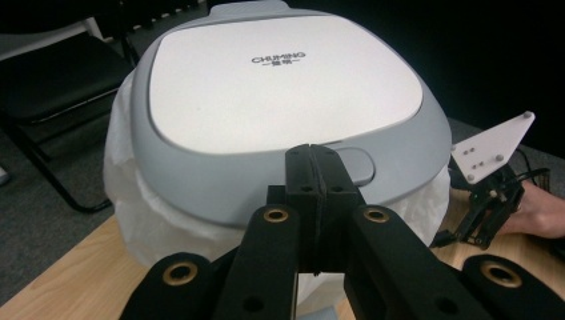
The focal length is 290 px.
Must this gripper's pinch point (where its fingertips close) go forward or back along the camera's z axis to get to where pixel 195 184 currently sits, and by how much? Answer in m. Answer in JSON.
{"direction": "forward", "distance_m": 0.019}

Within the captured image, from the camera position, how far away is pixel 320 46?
0.203 meters

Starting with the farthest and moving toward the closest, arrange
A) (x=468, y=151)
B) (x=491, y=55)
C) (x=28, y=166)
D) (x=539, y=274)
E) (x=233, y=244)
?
(x=28, y=166) → (x=491, y=55) → (x=539, y=274) → (x=468, y=151) → (x=233, y=244)

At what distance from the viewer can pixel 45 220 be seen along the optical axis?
3.460 feet

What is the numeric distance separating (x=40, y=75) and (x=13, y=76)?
77mm

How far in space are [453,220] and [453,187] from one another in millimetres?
47

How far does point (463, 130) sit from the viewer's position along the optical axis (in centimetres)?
124.0

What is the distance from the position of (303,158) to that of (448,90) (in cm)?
135.4

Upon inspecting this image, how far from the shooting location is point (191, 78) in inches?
6.97

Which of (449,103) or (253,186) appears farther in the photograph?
(449,103)

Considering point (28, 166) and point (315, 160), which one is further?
point (28, 166)

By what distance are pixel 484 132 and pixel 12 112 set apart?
108.6 centimetres

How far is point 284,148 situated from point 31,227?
130.0 centimetres

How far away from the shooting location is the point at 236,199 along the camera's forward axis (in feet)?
0.419

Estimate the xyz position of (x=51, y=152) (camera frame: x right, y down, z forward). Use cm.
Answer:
(-102.2, -3.4, 126.7)

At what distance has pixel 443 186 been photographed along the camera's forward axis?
15.8 centimetres

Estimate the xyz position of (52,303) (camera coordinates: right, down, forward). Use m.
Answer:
(-0.259, 0.161, 0.323)

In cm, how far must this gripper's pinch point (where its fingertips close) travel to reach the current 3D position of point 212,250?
5.5

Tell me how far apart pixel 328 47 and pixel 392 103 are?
6.6 cm

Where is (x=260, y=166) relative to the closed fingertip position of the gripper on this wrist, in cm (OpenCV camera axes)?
(-2.0, -0.5, 2.3)

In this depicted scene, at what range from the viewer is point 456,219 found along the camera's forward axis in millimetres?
403

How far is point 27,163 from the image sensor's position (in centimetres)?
123.7

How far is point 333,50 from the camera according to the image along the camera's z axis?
7.90 inches

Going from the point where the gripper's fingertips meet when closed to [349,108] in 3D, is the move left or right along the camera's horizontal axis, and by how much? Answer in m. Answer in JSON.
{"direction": "right", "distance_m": 0.028}

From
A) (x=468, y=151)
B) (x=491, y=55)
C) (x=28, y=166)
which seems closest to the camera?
(x=468, y=151)

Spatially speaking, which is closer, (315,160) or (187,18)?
(315,160)

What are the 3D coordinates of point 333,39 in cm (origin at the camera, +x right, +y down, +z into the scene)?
(3.7, -8.8, 21.0)
